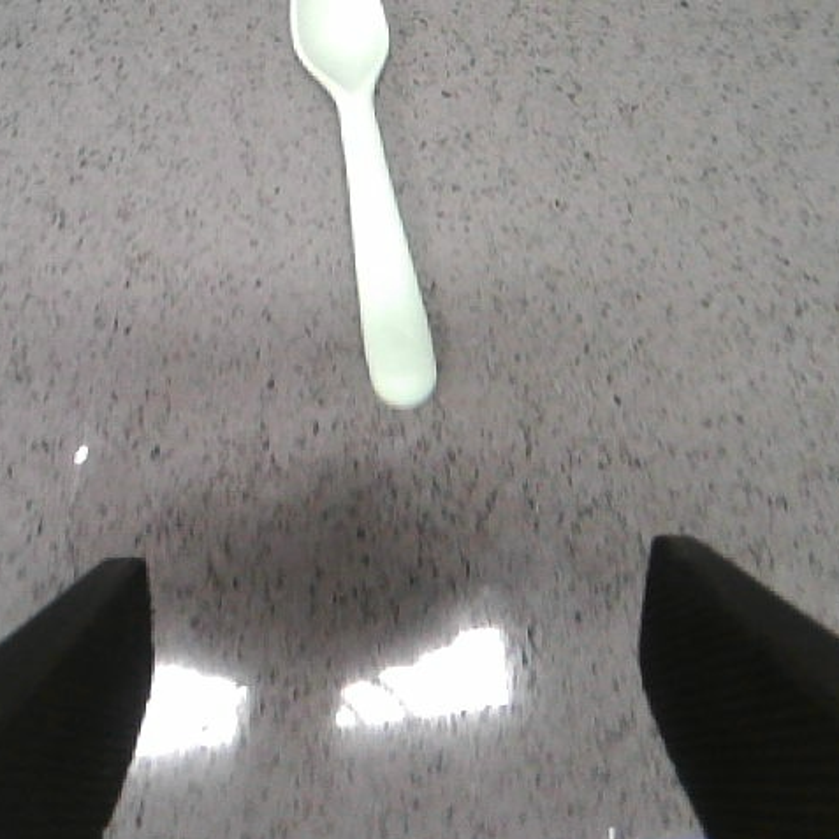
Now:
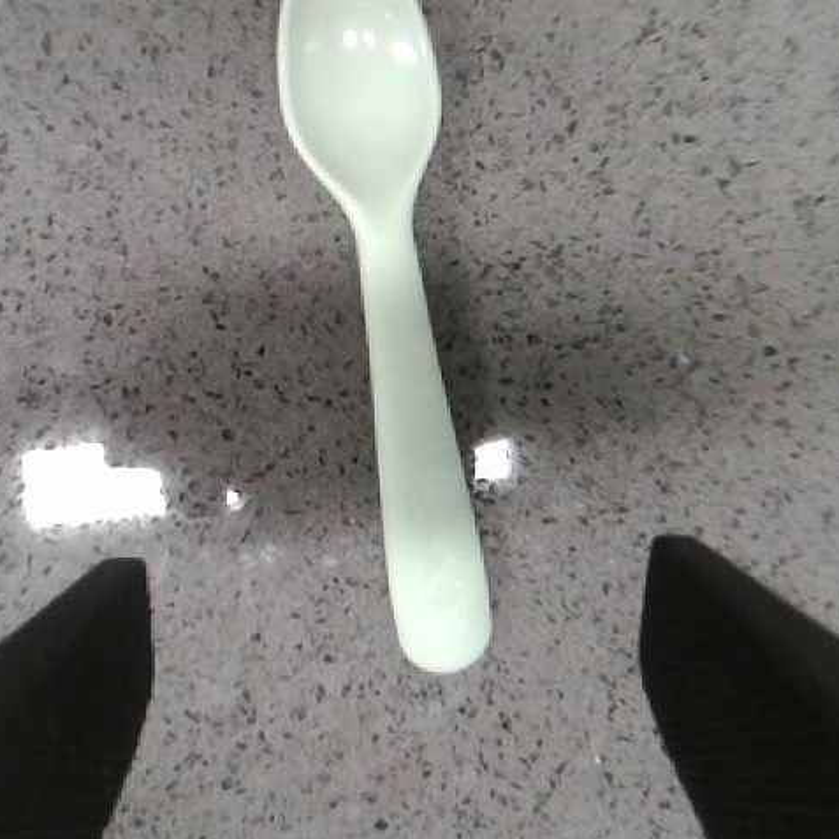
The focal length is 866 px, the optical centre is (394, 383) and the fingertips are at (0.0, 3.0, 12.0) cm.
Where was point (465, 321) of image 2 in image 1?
[412, 175]
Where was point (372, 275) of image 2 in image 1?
[348, 130]
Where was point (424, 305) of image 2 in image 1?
[382, 153]
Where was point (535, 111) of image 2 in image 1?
[449, 52]
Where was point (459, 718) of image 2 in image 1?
[417, 450]
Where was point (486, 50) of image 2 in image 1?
[416, 18]
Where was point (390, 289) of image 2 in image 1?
[360, 139]
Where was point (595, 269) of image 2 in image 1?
[494, 145]
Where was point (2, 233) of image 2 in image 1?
[117, 115]
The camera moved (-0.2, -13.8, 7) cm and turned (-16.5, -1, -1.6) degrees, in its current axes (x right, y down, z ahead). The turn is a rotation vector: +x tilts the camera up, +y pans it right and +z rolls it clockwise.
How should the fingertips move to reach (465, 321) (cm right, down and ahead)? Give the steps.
In image 1: (412, 175)
Lens distortion: small
Without the rotation = (412, 175) rotated by (16.5, 1, 1.6) degrees = (441, -116)
Shift in y = -116 − 321 = -437 px
Pixels from centre = -116 − 383 = -499 px
Depth = (focal length × move down − pixels from centre × move ahead) ÷ shift = (866 × (-13.8) − (-499) × 7) ÷ (-437) = (-11950.8 − (-3493)) ÷ (-437) = -8457.8 ÷ (-437) = 19.4 cm
Right of the camera = (x − centre x) × depth ÷ focal length = (465 − 394) × 19.4 ÷ 866 = 1.6 cm
Down from the camera = (y − centre y) × depth ÷ focal length = (321 − 383) × 19.4 ÷ 866 = -1.4 cm
From the fingertips = (right, down, depth) − fingertips = (1.6, -1.4, 19.4) − (0.0, 3.0, 12.0) = (1.6, -4.4, 7.4) cm
Between the fingers? no
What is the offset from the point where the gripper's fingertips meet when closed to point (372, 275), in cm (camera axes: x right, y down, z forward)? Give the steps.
In image 1: (348, 130)
Lens distortion: small
Without the rotation = (348, 130) rotated by (16.5, 1, 1.6) degrees = (370, -176)
Shift in y = -176 − 275 = -451 px
Pixels from centre = -176 − 383 = -559 px
Depth = (focal length × move down − pixels from centre × move ahead) ÷ shift = (866 × (-13.8) − (-559) × 7) ÷ (-451) = (-11950.8 − (-3913)) ÷ (-451) = -8037.8 ÷ (-451) = 17.8 cm
Right of the camera = (x − centre x) × depth ÷ focal length = (372 − 394) × 17.8 ÷ 866 = -0.5 cm
Down from the camera = (y − centre y) × depth ÷ focal length = (275 − 383) × 17.8 ÷ 866 = -2.2 cm
From the fingertips = (right, down, depth) − fingertips = (-0.5, -2.2, 17.8) − (0.0, 3.0, 12.0) = (-0.5, -5.2, 5.8) cm
Between the fingers? no
